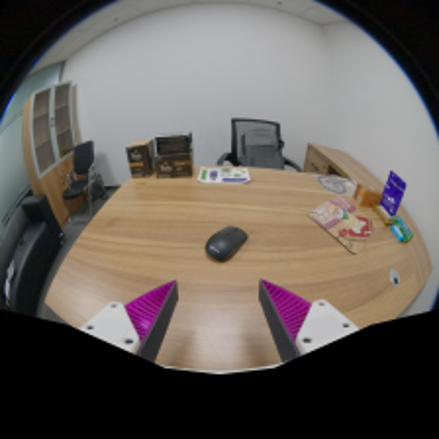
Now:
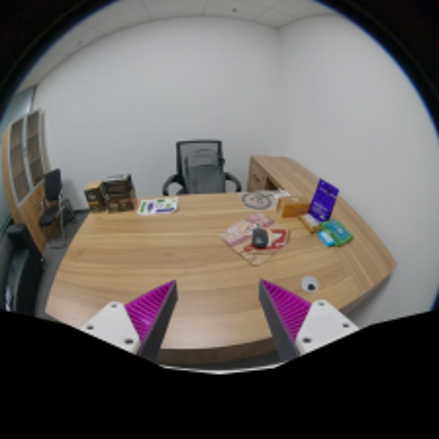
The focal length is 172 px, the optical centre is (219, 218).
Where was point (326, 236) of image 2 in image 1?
[397, 230]
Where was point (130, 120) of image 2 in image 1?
[177, 94]
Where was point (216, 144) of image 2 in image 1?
[274, 125]
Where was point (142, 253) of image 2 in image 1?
[211, 228]
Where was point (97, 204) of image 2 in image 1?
[141, 167]
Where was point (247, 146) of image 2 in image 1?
[302, 133]
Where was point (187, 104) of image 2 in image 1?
[240, 83]
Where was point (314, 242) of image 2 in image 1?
[389, 234]
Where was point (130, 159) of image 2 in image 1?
hidden
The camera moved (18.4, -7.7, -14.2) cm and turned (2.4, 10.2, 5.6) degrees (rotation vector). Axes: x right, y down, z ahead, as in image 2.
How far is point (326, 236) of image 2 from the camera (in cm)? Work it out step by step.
Same point in image 1: (397, 230)
Lens distortion: too large to triangulate
Estimated depth ≈ 64.4 cm
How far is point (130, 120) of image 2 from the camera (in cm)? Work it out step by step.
Same point in image 1: (177, 94)
Lens distortion: too large to triangulate
Estimated depth ≈ 141.9 cm
